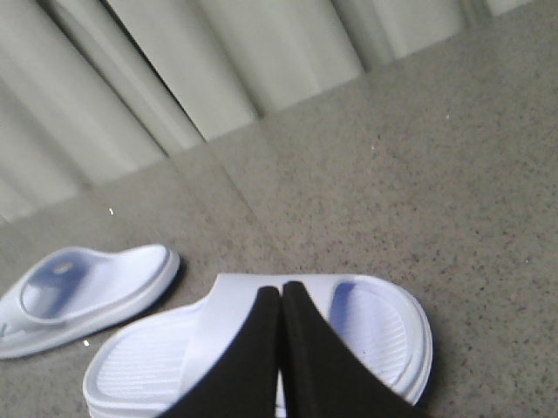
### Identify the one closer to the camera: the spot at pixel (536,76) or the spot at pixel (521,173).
spot at pixel (521,173)

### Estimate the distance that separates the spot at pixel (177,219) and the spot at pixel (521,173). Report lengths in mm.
353

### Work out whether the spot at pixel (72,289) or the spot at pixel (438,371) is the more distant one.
spot at pixel (72,289)

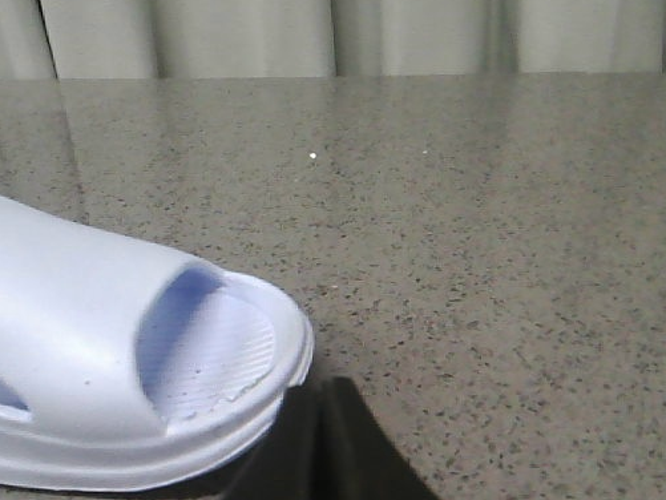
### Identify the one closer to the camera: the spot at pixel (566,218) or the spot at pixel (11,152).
spot at pixel (566,218)

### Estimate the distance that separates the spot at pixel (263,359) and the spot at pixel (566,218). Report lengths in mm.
200

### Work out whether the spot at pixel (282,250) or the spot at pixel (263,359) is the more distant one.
spot at pixel (282,250)

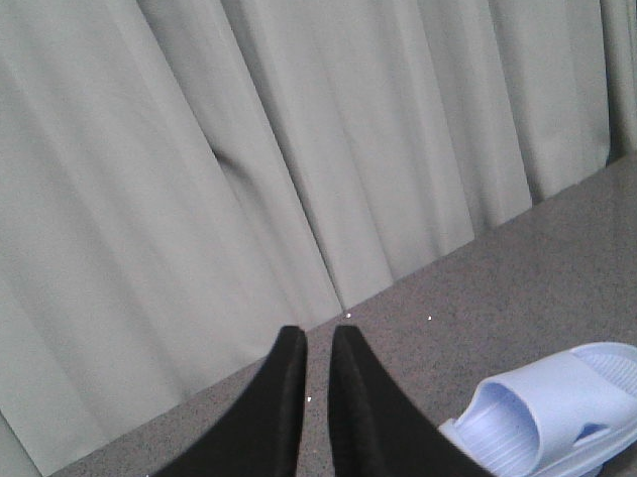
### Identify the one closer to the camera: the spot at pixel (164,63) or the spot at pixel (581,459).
spot at pixel (581,459)

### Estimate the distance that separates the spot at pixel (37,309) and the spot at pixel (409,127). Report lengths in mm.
526

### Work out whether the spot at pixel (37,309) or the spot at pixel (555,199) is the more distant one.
spot at pixel (555,199)

